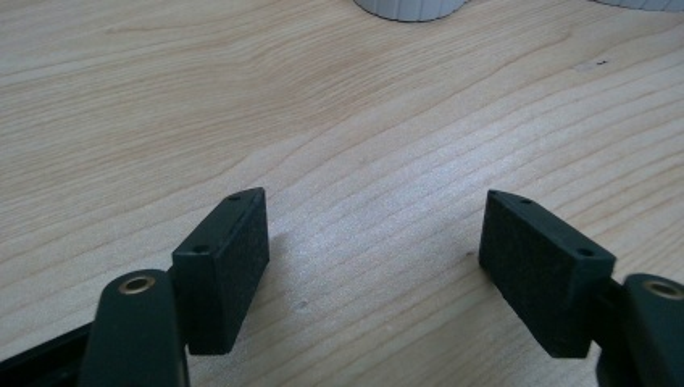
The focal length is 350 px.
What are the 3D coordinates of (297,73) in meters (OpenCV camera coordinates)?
(-0.027, -0.072, 0.210)

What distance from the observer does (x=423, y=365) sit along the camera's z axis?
144 mm

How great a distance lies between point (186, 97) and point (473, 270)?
0.18m

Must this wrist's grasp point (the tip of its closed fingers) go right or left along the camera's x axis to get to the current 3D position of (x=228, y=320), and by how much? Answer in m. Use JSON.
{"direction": "left", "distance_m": 0.037}

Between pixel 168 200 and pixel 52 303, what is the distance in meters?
0.06

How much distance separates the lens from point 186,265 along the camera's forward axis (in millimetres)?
77

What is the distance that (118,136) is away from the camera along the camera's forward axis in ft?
0.60

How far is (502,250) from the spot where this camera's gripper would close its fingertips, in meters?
0.05

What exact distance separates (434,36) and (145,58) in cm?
18.3

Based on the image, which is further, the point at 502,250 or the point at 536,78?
the point at 536,78

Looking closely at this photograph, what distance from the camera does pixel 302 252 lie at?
0.16m

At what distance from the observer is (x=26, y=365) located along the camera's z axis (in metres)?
0.07

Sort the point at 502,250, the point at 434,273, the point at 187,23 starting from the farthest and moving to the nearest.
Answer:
the point at 187,23 > the point at 434,273 > the point at 502,250

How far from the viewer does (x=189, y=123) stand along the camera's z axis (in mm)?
188

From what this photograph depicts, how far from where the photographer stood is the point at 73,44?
0.693 ft

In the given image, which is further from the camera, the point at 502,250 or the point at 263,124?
the point at 263,124

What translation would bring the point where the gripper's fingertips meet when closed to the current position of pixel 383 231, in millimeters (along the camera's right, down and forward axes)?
(10, 11, 55)

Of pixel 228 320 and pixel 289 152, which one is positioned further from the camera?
pixel 289 152

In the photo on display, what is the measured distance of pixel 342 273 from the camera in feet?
0.51

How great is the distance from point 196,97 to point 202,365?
14.0 centimetres

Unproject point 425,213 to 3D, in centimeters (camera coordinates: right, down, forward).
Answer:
(4.1, 1.0, 17.4)

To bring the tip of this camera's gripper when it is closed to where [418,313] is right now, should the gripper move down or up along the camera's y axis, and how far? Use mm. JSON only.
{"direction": "down", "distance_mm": 45}

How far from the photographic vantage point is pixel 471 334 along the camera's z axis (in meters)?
0.15

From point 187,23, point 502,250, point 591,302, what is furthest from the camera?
point 187,23

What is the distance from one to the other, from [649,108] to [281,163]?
0.22 metres

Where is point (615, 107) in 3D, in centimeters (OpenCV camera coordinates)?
(16.7, -5.3, 21.2)

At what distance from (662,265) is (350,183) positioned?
155 mm
